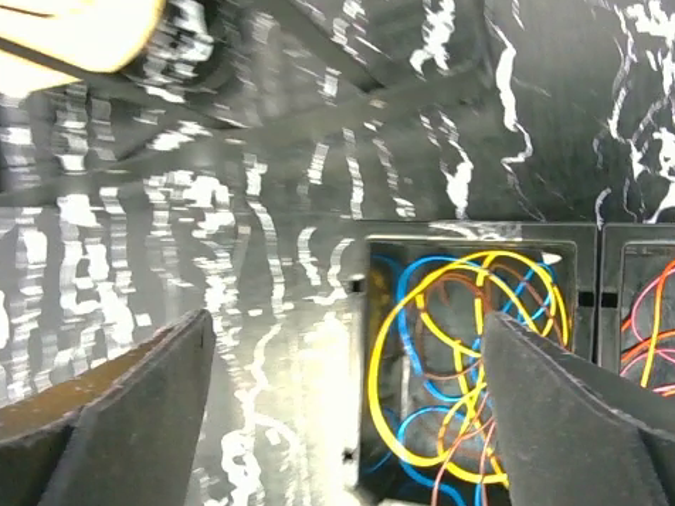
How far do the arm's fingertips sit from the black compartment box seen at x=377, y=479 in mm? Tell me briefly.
The distance from the fingertips to the black compartment box seen at x=377, y=479 is 207 millimetres.
